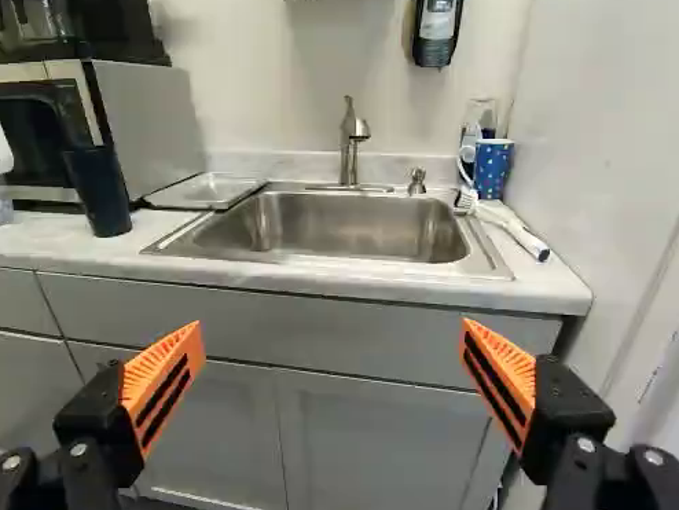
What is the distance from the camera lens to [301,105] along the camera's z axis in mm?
994

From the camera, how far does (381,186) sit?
3.184ft

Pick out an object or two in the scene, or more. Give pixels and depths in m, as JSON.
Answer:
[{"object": "dark blue cup", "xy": [99, 189], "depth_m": 0.601}, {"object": "blue dotted cup", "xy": [492, 171], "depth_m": 0.825}, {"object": "steel sink", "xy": [330, 228], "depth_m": 0.967}, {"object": "microwave", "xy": [41, 121], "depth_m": 0.677}, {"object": "shallow tray", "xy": [206, 191], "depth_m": 0.944}]

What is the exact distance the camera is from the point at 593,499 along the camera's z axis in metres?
0.092

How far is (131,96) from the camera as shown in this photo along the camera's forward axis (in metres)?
0.733

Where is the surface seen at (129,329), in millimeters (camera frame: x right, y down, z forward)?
(-404, 143, 615)

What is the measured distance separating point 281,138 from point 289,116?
0.237 feet

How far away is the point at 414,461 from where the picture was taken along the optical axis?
65.9 centimetres

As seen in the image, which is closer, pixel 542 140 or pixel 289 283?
pixel 289 283

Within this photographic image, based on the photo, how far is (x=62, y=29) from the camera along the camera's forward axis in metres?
0.727

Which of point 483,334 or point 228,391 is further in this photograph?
point 228,391

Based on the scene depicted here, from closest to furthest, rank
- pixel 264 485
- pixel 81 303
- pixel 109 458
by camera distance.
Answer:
pixel 109 458 < pixel 81 303 < pixel 264 485

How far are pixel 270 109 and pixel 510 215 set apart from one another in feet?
2.450

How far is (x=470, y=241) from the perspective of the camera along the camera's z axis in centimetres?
62.5

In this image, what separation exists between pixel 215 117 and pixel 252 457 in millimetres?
976

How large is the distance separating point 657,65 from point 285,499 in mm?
1048

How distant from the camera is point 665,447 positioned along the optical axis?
0.372 meters

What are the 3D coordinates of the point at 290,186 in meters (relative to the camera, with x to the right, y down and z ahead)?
(-0.153, -0.211, 1.010)
